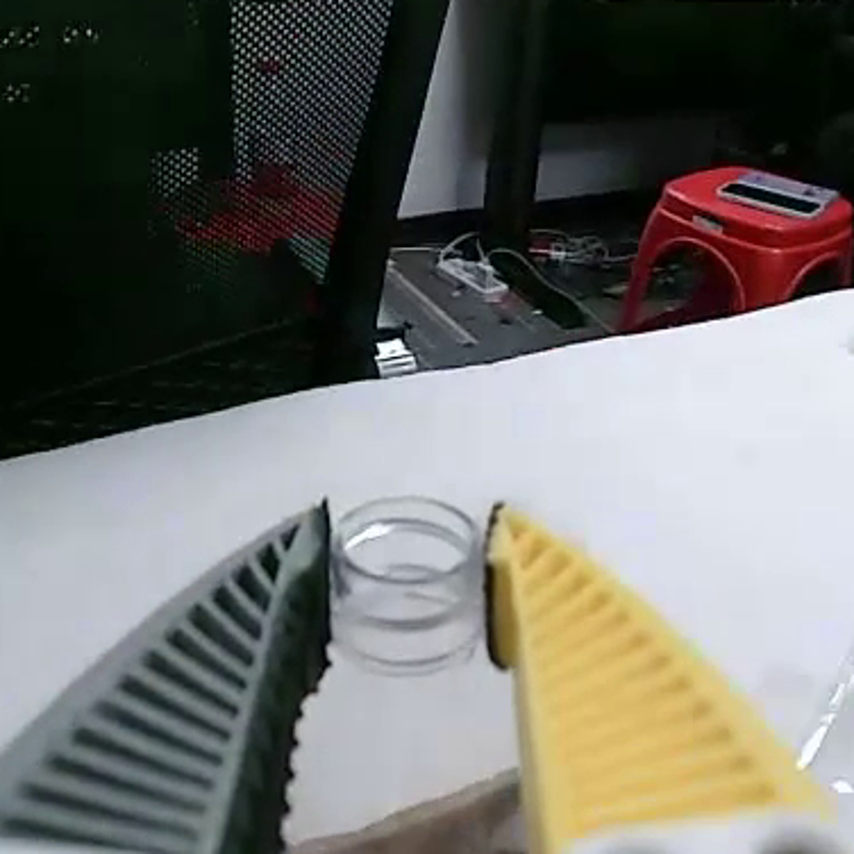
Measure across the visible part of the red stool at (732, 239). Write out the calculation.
Real size: about 33.3 cm
Endpoints: (635, 256), (850, 219)
Size in the image = sqrt((850 - 635)^2 + (256 - 219)^2) = 218 px
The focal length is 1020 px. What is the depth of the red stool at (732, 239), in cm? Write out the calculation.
Depth = focal length * real size / size in the image = 1020 * 33.3 / 218 = 155.8 cm
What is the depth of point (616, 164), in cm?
233.7
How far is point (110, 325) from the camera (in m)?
0.563
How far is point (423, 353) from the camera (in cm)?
182.9
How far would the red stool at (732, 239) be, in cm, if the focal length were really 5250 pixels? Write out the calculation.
Depth = focal length * real size / size in the image = 5250 * 33.3 / 218 = 801.9 cm
